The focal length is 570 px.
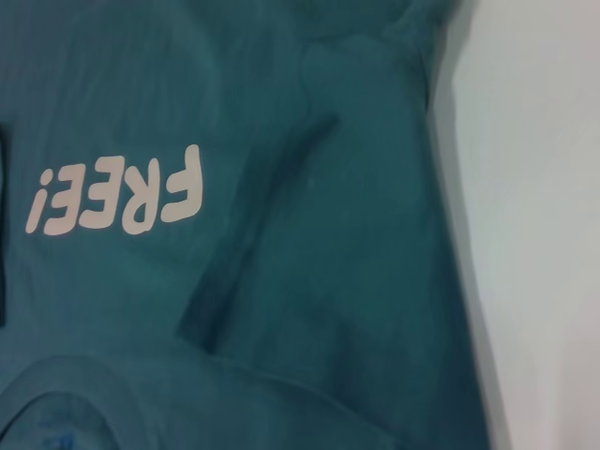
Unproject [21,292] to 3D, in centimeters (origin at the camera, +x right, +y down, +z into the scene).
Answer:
(-21.1, 4.9, 42.6)

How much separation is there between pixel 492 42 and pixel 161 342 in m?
0.244

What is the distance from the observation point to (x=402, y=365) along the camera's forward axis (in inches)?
10.02

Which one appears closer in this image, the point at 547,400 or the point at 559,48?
the point at 547,400

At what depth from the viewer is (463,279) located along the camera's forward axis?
0.255 meters

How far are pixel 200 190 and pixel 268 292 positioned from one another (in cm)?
8.9

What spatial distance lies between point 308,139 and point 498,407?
6.65 inches

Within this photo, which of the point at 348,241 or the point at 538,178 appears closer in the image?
the point at 538,178

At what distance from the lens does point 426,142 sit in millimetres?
278

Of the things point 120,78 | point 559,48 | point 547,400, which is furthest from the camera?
point 120,78

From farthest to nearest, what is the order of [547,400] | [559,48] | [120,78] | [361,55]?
[120,78] → [361,55] → [559,48] → [547,400]

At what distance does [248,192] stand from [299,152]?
0.129 feet

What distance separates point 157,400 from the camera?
328mm

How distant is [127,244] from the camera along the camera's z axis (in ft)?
1.242

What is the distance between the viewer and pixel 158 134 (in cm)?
39.1

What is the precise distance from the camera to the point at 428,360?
249 mm

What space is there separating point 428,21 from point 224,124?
0.452 ft

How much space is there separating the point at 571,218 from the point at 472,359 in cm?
7.2

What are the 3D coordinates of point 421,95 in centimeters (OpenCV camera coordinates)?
(5.8, -6.6, 28.6)

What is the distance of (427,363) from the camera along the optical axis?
24.9 cm

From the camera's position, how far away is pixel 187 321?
333mm

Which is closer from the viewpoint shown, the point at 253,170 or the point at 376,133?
the point at 376,133

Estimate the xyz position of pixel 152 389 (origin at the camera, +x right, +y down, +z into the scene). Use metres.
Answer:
(-0.089, 0.095, 0.332)
